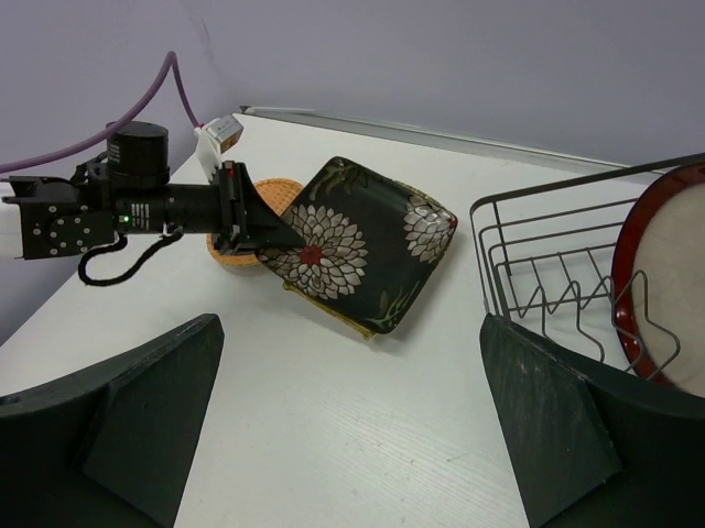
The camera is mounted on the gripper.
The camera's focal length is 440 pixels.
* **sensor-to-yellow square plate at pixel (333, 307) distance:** 20.0 inches.
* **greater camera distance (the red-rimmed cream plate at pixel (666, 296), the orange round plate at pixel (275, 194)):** The orange round plate.
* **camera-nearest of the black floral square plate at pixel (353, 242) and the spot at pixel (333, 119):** The black floral square plate at pixel (353, 242).
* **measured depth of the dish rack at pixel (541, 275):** 19.5 inches.
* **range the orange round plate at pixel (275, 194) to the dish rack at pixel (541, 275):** 16.3 inches.
